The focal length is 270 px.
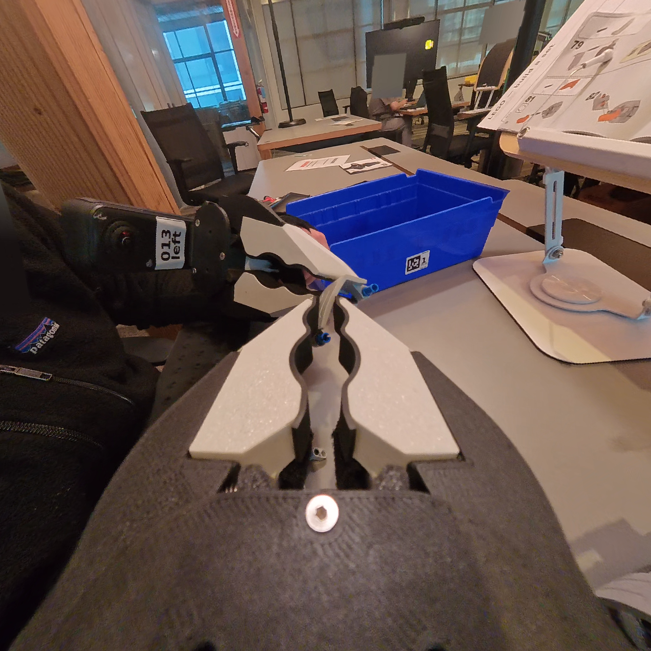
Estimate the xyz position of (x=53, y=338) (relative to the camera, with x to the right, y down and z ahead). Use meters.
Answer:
(-0.242, 0.011, 0.243)

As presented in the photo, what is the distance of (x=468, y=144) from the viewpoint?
86.24 inches

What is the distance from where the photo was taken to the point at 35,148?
484 mm

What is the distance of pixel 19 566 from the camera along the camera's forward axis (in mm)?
177

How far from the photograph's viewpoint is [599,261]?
0.393 meters

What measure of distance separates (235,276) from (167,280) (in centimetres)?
22.9

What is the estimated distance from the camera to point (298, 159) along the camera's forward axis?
147.5 centimetres

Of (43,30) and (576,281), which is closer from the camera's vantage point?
(576,281)

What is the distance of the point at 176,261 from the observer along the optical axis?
0.226m

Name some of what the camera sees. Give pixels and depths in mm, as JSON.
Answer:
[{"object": "grey table", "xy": [458, 352], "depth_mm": 313}, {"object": "white stand", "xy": [563, 299], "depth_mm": 339}, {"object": "blue pin", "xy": [369, 289], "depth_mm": 161}, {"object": "blue bin", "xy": [405, 239], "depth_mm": 373}, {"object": "instruction booklet", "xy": [581, 88], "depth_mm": 288}]

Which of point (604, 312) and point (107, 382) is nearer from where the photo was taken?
point (107, 382)

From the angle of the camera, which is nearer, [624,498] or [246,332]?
[624,498]

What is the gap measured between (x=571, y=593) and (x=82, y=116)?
0.734 m

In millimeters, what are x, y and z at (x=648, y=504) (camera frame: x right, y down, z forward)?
(225, 124, 190)

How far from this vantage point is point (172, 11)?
420.4 cm

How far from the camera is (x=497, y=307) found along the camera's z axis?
36.0 centimetres

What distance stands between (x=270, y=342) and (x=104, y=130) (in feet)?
2.129

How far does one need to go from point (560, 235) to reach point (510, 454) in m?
0.455
